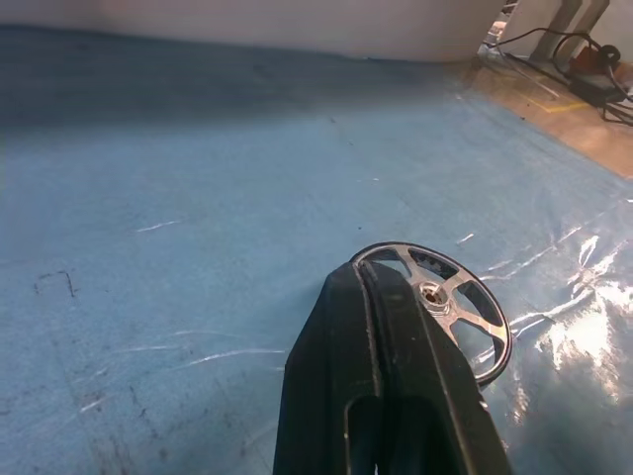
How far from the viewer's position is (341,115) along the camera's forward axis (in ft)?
1.24

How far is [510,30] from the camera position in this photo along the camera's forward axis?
31.78 inches

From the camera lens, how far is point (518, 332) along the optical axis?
0.22 m

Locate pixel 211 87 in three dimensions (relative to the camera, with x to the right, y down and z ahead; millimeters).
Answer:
(-92, -138, 344)

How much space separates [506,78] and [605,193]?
38.4cm

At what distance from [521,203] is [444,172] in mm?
74

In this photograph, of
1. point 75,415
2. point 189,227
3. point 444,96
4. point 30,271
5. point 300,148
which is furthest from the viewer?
point 444,96

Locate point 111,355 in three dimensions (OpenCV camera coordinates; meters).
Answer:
(-0.078, 0.043, 0.148)

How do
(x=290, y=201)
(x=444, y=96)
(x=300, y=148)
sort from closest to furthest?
1. (x=290, y=201)
2. (x=300, y=148)
3. (x=444, y=96)

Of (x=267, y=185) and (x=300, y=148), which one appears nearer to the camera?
(x=267, y=185)

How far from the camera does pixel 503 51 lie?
84.0cm

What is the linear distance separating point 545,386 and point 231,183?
20.9cm

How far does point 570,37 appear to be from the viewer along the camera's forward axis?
0.80 metres

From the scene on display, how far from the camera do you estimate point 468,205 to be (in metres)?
0.32

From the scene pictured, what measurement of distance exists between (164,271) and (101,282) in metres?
0.03

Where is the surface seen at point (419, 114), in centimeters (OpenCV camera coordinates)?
(11.9, -14.7, 44.0)

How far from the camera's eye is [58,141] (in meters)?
0.23

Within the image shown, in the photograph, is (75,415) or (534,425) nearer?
(75,415)

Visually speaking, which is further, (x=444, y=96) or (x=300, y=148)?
(x=444, y=96)

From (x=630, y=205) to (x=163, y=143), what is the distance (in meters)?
0.47

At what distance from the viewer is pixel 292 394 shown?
6.1cm

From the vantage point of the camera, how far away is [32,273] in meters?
0.16
